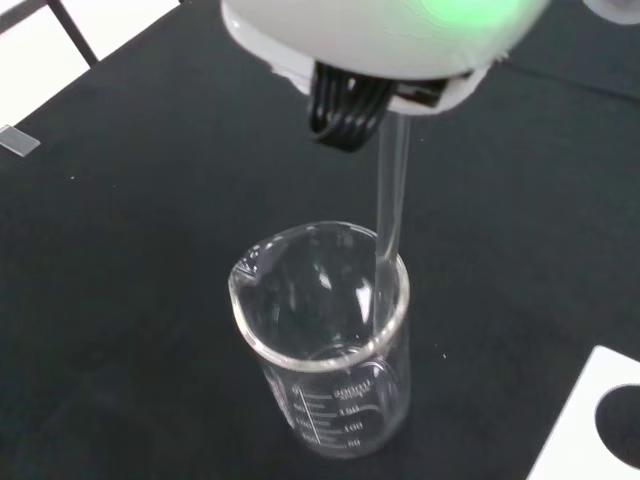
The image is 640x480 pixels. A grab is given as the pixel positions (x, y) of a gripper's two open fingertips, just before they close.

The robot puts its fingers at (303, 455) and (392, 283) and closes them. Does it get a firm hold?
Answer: No

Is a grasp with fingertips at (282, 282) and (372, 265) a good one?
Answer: No

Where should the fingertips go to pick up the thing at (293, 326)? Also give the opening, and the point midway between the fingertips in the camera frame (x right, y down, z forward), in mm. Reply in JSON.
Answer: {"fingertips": [[229, 316], [422, 295]], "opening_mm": 82, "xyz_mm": [1, 28, 258]}

